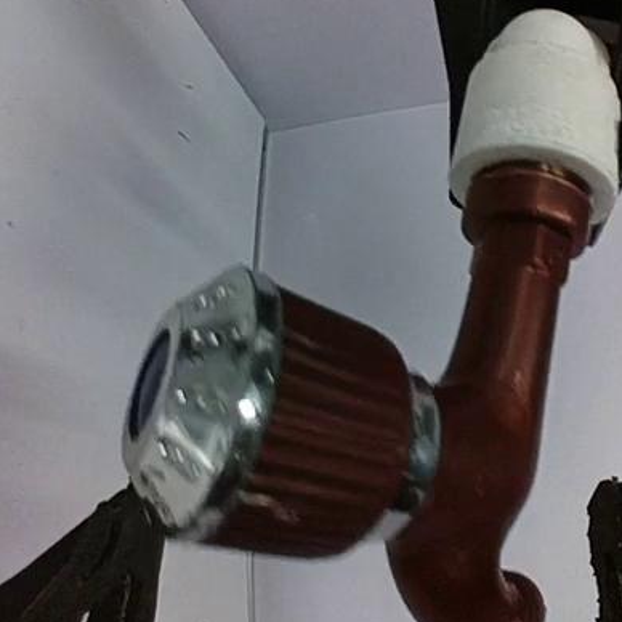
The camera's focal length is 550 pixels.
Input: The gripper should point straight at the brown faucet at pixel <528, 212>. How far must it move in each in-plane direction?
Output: 2.6 cm to the right, 5.0 cm up.
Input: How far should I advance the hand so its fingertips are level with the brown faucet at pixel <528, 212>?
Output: Approx. 2.8 cm.
